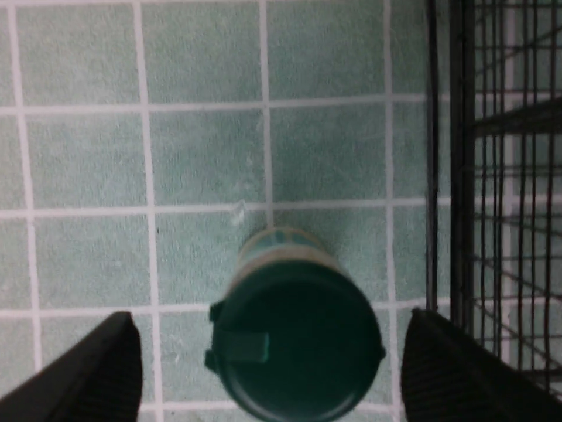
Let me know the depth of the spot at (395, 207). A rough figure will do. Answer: approx. 214mm
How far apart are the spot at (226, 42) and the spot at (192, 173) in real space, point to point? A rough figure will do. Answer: approx. 54mm
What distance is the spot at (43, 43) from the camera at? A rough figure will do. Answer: approx. 210mm
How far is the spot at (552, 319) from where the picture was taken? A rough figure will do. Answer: approx. 217mm
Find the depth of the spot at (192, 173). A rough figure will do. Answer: approx. 213mm
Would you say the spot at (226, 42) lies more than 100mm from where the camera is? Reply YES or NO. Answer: YES
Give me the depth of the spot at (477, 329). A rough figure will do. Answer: approx. 219mm
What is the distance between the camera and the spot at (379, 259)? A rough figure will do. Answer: approx. 215mm
